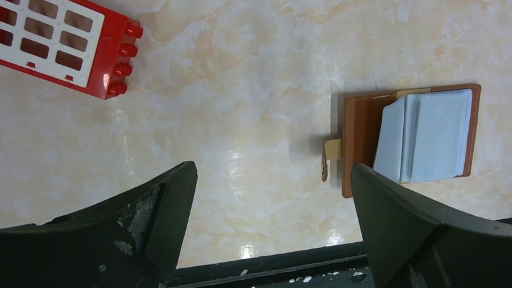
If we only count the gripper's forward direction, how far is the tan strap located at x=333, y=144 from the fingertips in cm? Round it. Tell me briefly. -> Approximately 8 centimetres.
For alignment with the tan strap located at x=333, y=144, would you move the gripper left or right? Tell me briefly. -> Right.
